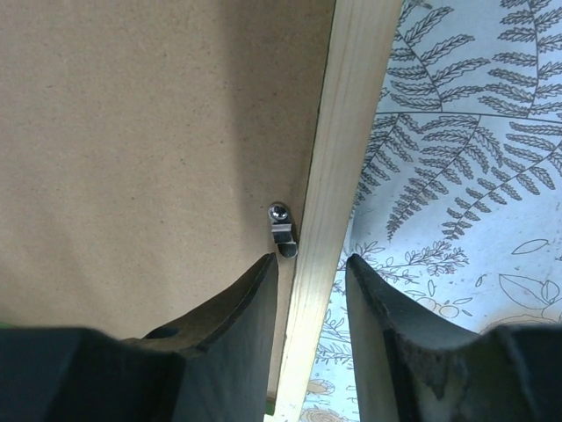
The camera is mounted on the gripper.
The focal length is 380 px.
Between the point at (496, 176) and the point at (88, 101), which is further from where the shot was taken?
The point at (88, 101)
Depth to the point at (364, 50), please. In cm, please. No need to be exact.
11 centimetres
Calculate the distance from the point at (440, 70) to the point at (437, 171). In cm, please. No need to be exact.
3 centimetres
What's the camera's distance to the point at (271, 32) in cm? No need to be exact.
11 centimetres
